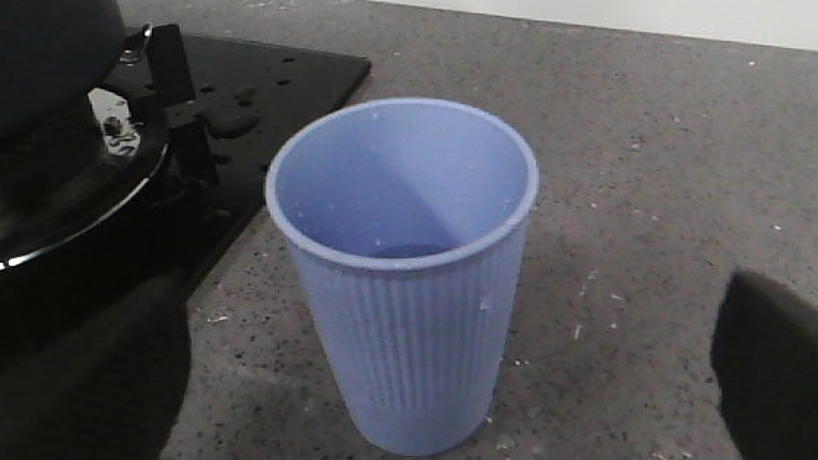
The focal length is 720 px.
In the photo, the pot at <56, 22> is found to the left of the gripper.
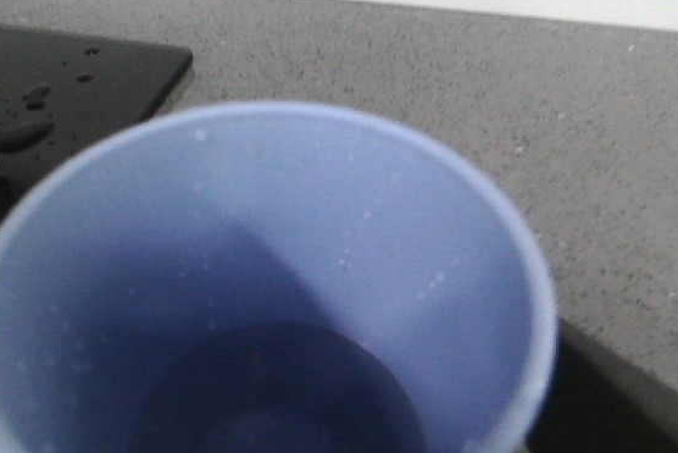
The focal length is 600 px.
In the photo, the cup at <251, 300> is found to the left of the gripper.
